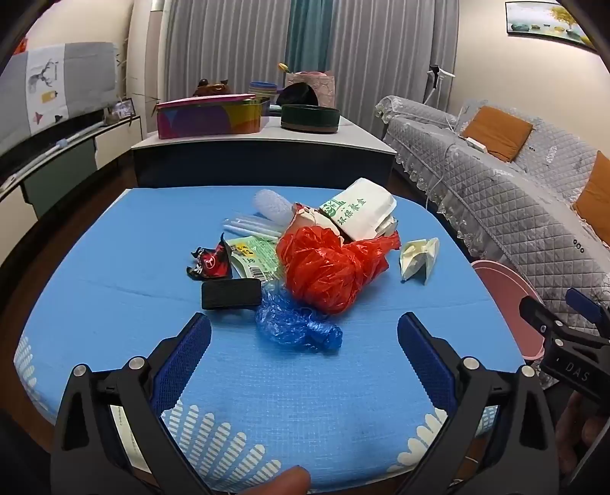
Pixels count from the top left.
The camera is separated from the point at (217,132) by 0.42 meters.
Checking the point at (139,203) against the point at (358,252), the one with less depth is the point at (358,252).
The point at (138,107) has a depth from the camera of 1.25 meters.
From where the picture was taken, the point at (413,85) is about 1.78 meters away.
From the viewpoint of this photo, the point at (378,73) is 1.70 meters away.
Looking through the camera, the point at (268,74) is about 1.69 meters away.
